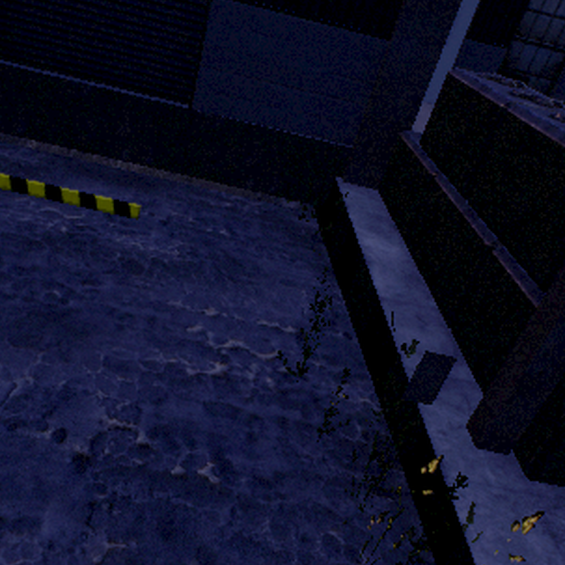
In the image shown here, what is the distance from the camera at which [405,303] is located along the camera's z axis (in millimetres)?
6339

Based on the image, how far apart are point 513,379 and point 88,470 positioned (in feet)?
9.67

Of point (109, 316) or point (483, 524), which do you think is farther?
point (109, 316)

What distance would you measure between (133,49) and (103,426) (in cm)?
653

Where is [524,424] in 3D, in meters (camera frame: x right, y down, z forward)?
(1.69, 1.03, 4.37)

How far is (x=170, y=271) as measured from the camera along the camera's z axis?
272 inches

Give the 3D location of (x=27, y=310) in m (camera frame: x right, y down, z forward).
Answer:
(-2.36, 0.26, 5.27)

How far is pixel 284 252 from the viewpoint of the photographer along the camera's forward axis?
849 cm

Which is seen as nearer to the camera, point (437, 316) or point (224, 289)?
point (437, 316)

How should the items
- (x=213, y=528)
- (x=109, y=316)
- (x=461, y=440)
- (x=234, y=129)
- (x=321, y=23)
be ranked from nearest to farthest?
1. (x=213, y=528)
2. (x=461, y=440)
3. (x=109, y=316)
4. (x=321, y=23)
5. (x=234, y=129)

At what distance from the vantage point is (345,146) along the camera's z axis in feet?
31.2

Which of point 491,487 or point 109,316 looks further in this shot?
point 109,316

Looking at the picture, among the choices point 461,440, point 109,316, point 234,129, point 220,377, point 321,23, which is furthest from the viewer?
point 234,129

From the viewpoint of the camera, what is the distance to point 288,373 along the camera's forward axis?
554cm

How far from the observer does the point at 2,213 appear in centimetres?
711

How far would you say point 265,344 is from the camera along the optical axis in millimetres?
5942

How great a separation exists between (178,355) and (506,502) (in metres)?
2.86

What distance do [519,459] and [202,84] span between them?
6.80 m

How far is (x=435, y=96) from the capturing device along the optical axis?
50.3 ft

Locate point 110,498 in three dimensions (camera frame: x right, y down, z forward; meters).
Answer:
(-1.09, 1.37, 3.54)

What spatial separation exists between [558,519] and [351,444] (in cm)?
150

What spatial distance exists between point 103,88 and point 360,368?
5802 millimetres

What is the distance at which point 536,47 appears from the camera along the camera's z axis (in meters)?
15.0
